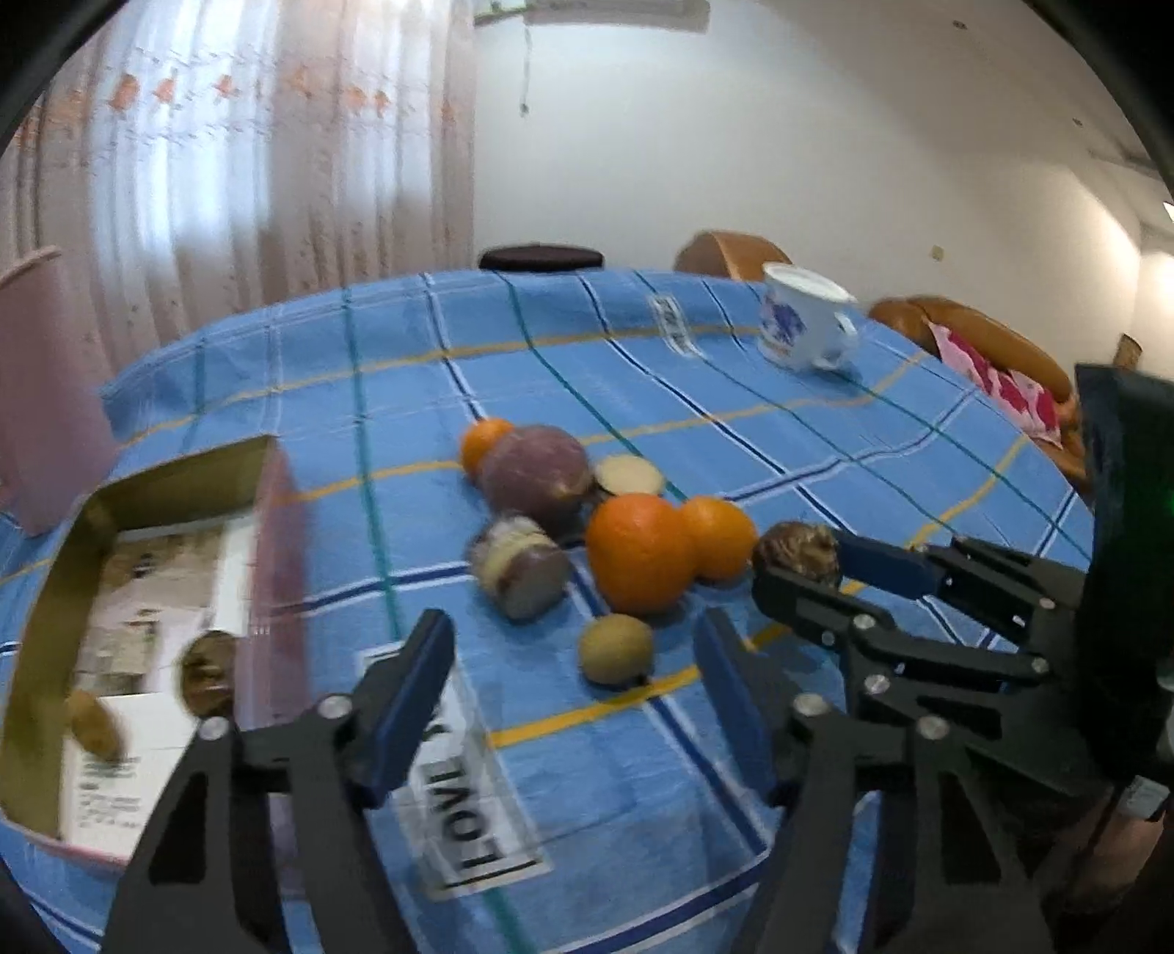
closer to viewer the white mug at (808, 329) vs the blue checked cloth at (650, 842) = blue checked cloth
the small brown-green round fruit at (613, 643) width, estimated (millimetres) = 26
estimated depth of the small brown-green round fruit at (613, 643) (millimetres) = 146
